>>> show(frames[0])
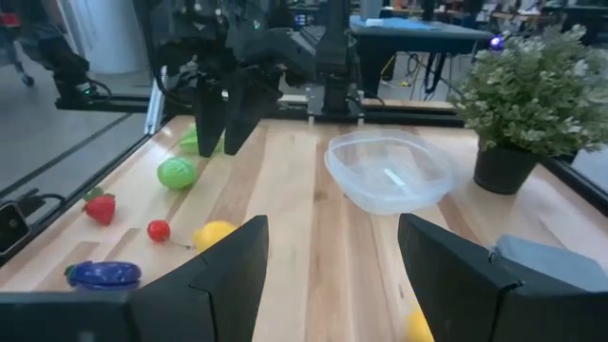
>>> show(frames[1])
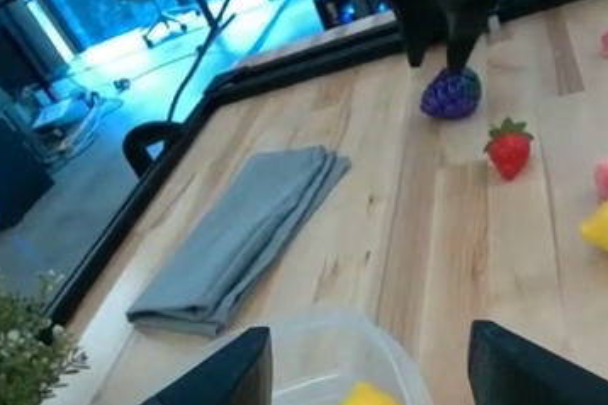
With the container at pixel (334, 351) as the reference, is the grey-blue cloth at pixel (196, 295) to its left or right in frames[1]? Left.
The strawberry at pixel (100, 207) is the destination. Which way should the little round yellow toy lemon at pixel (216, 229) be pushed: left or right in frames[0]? Left.
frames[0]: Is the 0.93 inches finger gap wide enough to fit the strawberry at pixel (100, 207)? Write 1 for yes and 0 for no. 0
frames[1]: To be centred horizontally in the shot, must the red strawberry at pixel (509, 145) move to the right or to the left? Left.
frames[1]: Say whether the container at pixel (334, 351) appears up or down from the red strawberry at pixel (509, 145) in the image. Down.
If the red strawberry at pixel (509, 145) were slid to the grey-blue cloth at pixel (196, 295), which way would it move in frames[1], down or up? Down.
